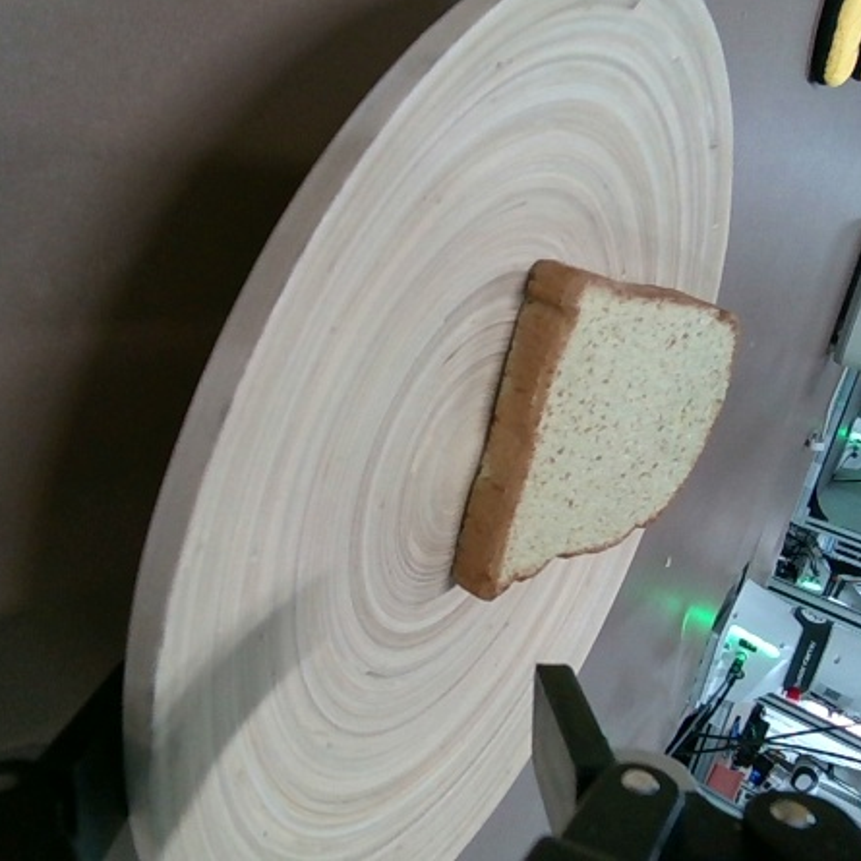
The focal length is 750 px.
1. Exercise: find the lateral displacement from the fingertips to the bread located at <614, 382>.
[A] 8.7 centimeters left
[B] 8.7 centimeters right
[B] 8.7 centimeters right
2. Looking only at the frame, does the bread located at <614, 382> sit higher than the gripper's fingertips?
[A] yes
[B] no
[A] yes
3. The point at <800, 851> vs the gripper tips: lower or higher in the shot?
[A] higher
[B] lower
[B] lower
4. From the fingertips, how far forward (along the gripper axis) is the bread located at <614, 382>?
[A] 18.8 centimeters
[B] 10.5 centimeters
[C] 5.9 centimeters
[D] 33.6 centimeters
[B] 10.5 centimeters
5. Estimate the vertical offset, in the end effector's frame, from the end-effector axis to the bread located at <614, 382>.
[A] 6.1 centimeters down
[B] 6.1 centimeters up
[B] 6.1 centimeters up
